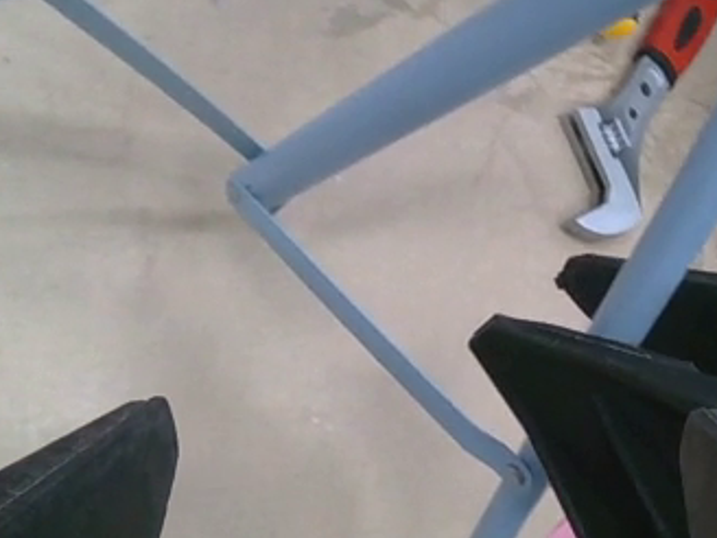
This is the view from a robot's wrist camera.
What is the depth value of the point at x=130, y=436, in centimeters? Approx. 13.2 cm.
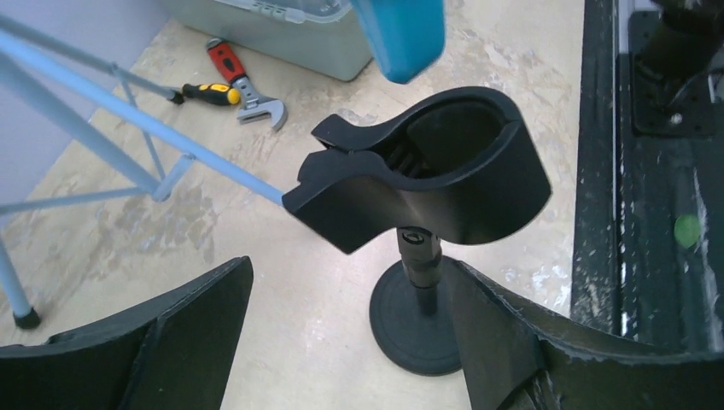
What is the depth value of the point at x=78, y=238, in centimeters? Approx. 46.3 cm.
